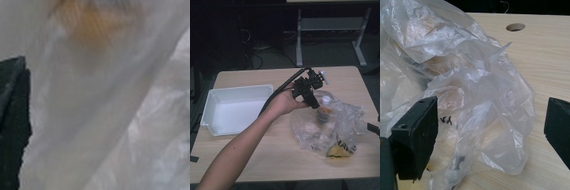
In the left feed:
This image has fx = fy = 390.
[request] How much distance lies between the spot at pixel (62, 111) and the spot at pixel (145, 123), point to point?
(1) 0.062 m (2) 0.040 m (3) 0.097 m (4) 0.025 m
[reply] (1)
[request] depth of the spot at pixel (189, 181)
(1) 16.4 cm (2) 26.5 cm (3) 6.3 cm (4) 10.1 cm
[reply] (2)
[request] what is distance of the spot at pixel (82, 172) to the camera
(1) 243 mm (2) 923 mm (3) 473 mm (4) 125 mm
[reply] (1)
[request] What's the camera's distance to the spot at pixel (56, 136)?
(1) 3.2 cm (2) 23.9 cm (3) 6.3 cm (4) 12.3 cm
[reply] (2)
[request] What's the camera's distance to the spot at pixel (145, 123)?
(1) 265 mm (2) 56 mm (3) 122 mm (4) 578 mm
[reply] (1)
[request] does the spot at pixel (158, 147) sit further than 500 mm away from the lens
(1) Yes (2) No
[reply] (2)
